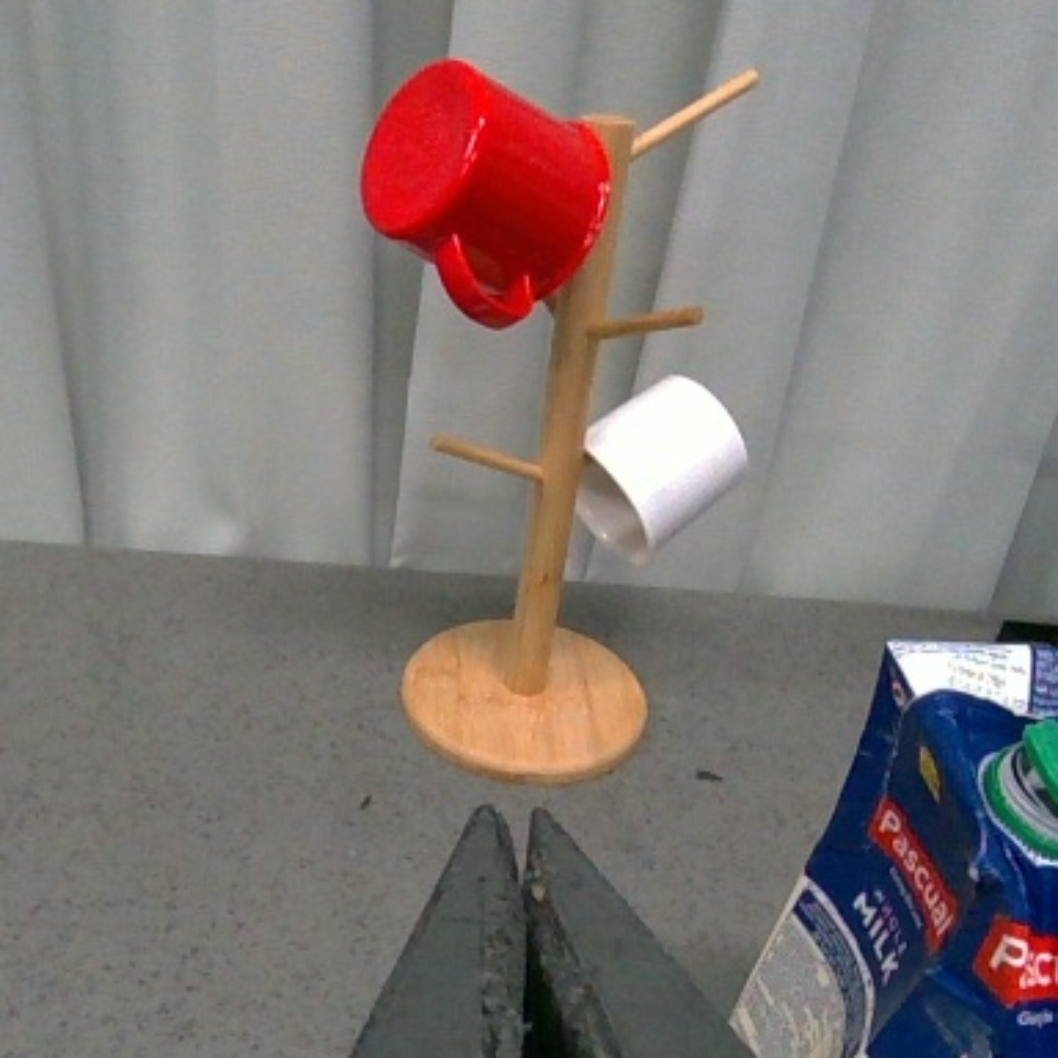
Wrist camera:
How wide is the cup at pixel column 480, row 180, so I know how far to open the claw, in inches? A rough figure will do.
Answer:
4
